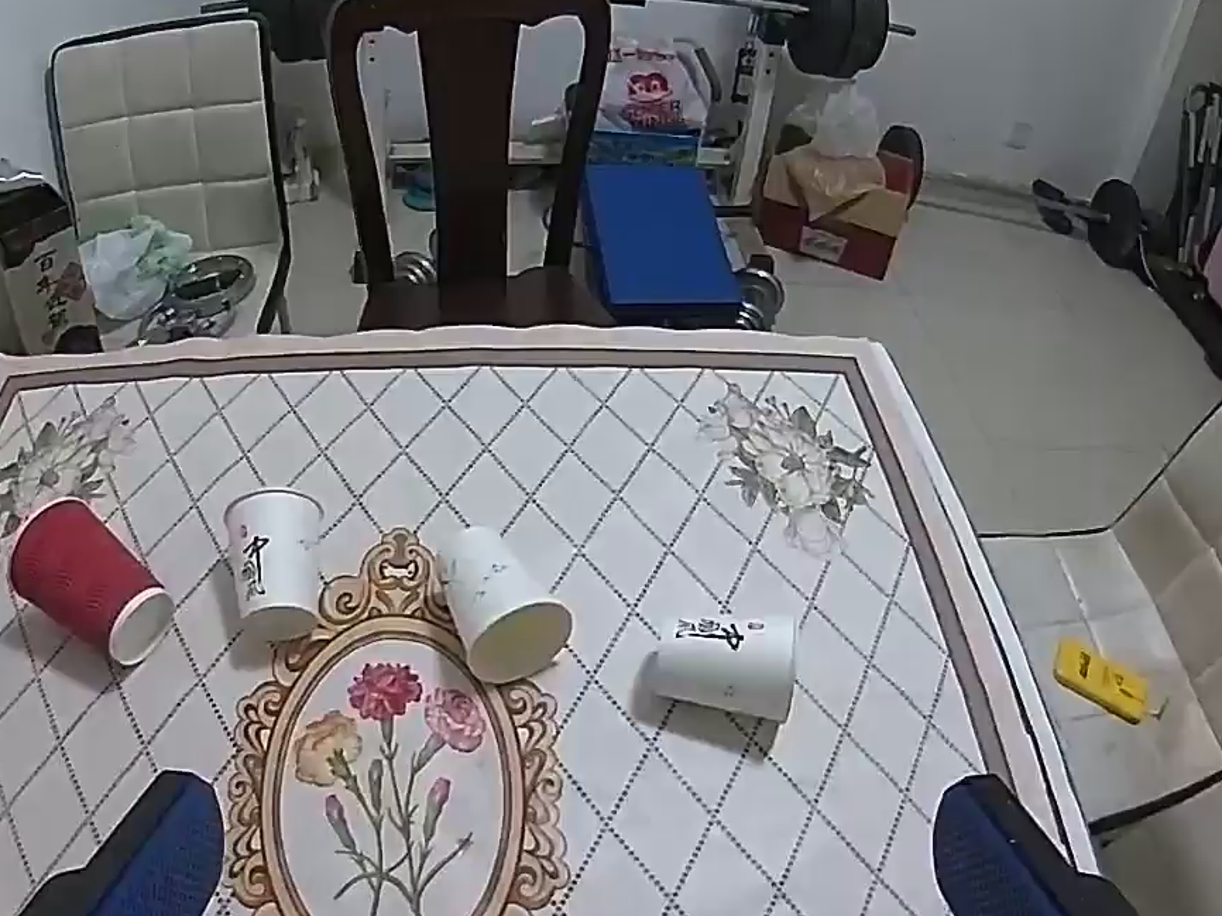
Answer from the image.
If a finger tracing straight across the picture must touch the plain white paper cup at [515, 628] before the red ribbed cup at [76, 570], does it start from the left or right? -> right
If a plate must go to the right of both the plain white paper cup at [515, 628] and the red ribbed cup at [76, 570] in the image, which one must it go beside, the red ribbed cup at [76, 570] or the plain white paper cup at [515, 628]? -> the plain white paper cup
